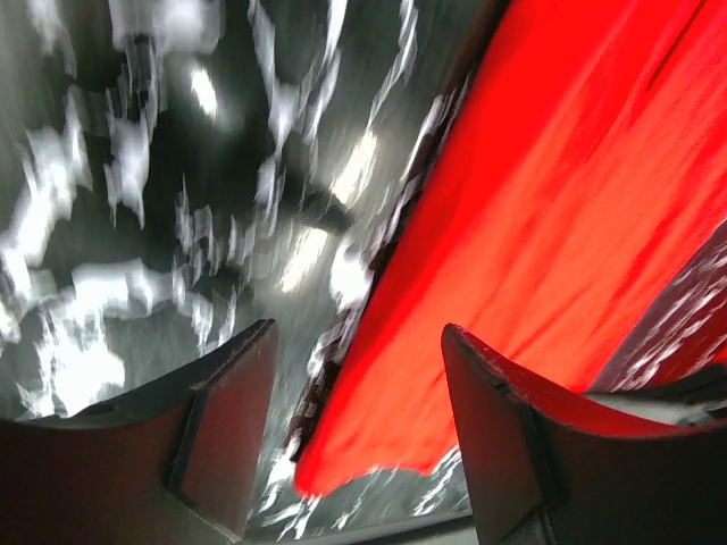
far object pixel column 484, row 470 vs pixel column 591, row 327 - Pixel column 591, row 327.
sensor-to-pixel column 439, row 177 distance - 6 inches.
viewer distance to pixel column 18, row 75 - 4 inches.
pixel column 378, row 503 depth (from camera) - 12 inches.
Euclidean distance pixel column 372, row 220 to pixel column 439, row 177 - 1 inch.
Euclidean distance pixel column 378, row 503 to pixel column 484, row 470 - 9 inches.
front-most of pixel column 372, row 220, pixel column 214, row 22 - Pixel column 214, row 22.
